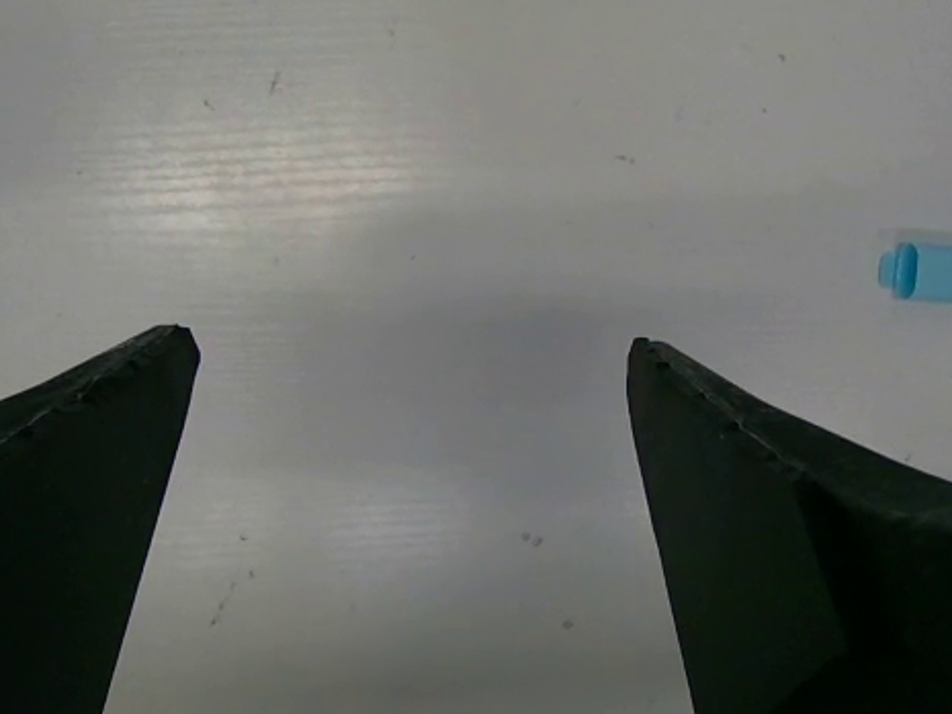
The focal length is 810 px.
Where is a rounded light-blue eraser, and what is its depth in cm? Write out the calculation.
Location: (922, 273)
Opposite edges: (941, 302), (945, 245)
Span in pixels = √((945 - 941)² + (302 - 245)²) = 57 px
Physical span ≈ 2.3 cm
Distance from the camera = focal length · physical span / span in pixels = 810 · 2.3 / 57 = 32.7 cm
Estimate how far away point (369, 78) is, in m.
0.32
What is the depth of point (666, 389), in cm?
12.4
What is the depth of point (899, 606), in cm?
6.2
